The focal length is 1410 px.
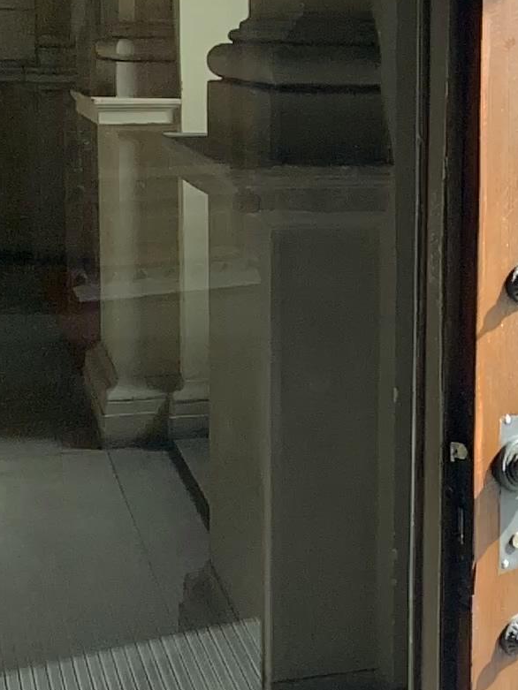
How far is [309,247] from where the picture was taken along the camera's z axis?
2.87m

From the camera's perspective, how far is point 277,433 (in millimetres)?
3019

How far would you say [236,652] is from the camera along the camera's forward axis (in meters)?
3.27

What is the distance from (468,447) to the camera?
2010mm

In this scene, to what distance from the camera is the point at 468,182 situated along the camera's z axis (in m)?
1.93

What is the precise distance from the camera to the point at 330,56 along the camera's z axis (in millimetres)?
2775

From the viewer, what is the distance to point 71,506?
15.7 feet

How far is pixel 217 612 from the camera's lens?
3.54 meters

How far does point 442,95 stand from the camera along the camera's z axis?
6.27 feet
